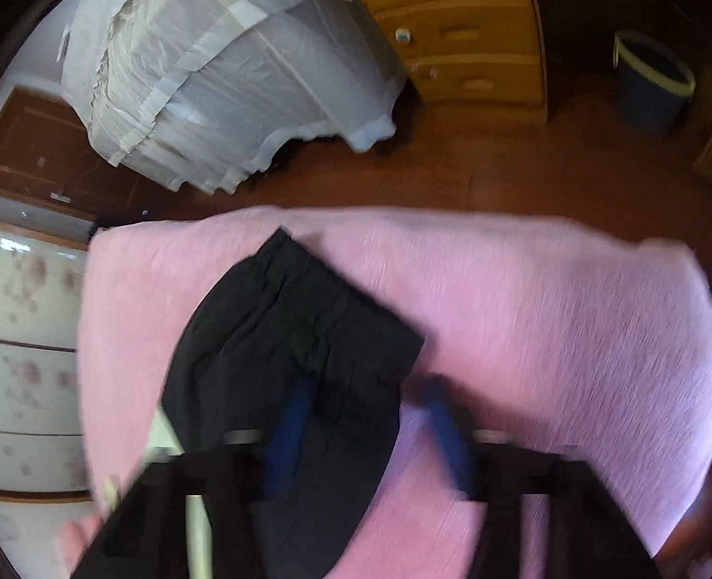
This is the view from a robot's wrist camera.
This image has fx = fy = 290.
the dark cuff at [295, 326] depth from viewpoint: 5.9 inches
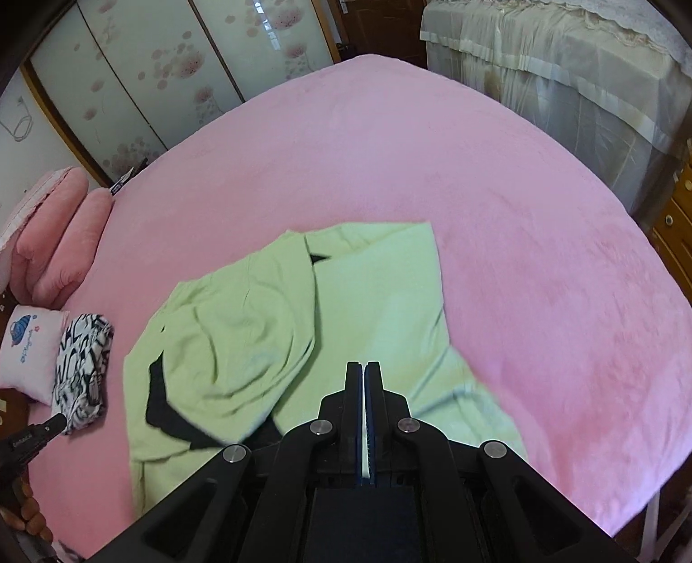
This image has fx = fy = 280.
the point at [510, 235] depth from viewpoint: 13.7 inches
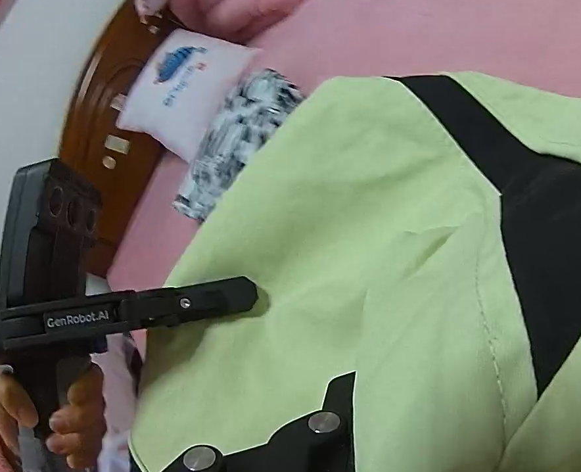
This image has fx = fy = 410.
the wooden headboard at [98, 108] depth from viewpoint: 57.7 inches
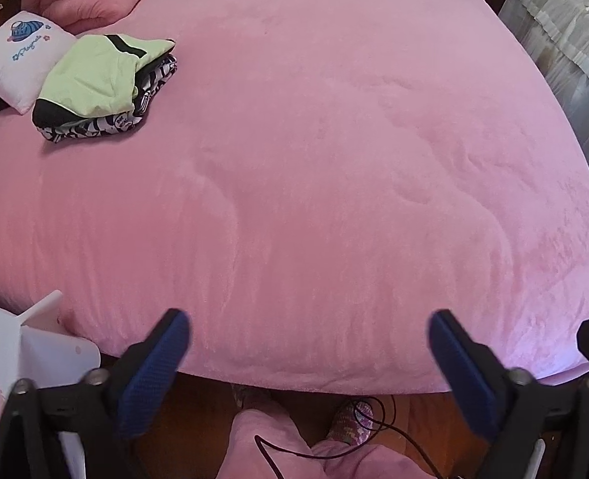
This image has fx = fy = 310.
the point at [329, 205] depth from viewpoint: 20.3 inches
